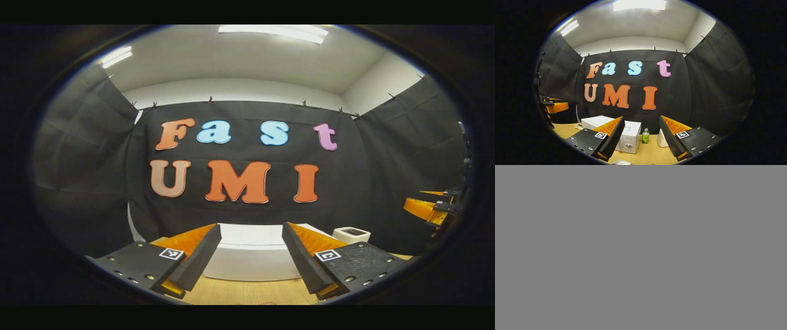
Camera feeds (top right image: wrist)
<question>For this image, determine the depth of pixel 686,91.</question>
<answer>0.742 meters</answer>
<question>Give the depth of pixel 668,61 relative to the camera.</question>
<answer>0.894 meters</answer>
<question>How far from the camera would you say pixel 660,45 is?</question>
<answer>1.607 meters</answer>
